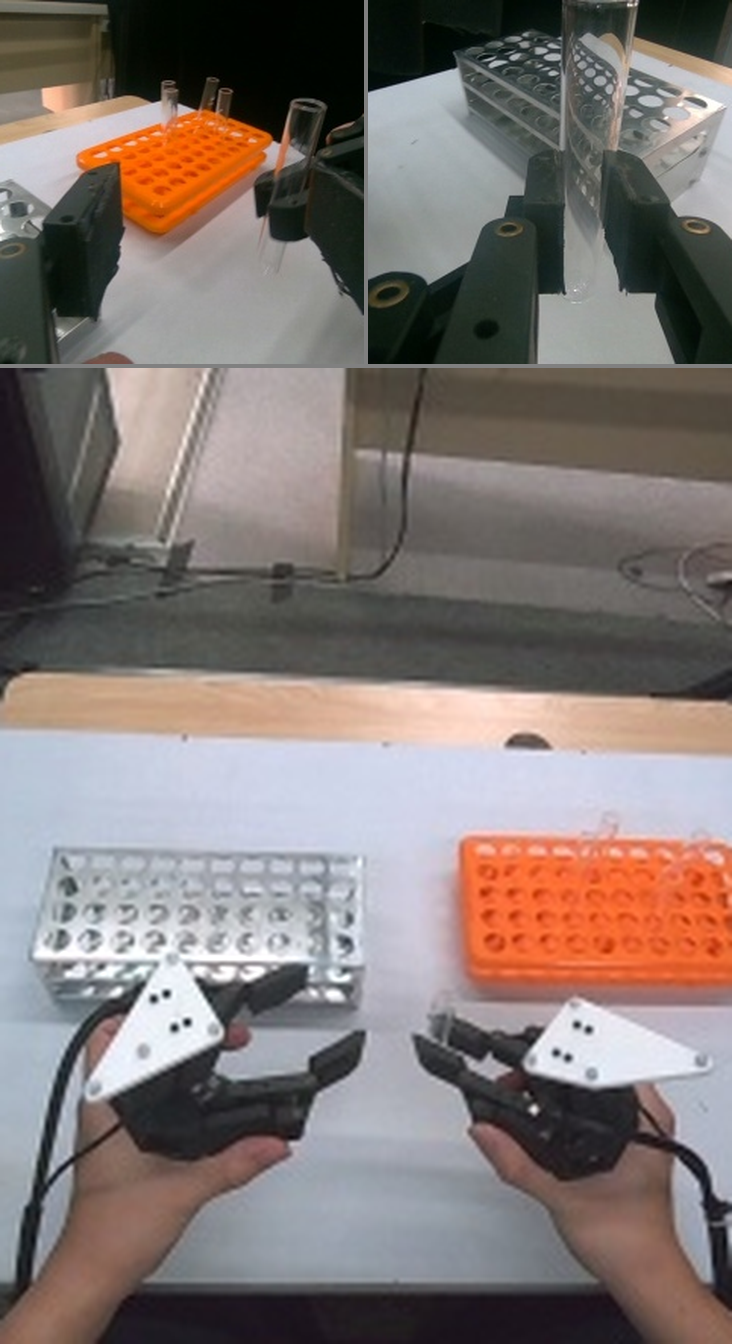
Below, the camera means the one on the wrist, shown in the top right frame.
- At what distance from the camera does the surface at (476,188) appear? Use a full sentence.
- From the lens, the surface at (476,188) is about 29 centimetres away.
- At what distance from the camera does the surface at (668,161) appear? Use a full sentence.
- From the lens, the surface at (668,161) is about 24 centimetres away.
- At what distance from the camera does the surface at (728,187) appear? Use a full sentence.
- From the lens, the surface at (728,187) is about 28 centimetres away.
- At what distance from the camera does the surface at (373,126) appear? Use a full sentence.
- From the lens, the surface at (373,126) is about 37 centimetres away.
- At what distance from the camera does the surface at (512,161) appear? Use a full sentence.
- From the lens, the surface at (512,161) is about 32 centimetres away.
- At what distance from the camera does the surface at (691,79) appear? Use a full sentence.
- From the lens, the surface at (691,79) is about 44 centimetres away.
